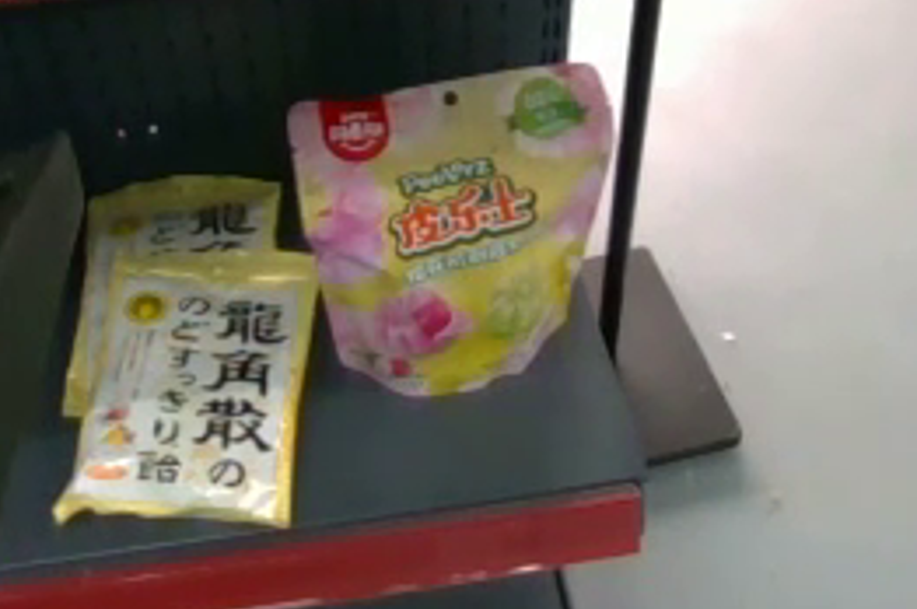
Am I right that the yellow bag at (187,453) is wider than 26 centimetres? True or false? False
Need depth of the yellow bag at (187,453) from the camera. 66.6 centimetres
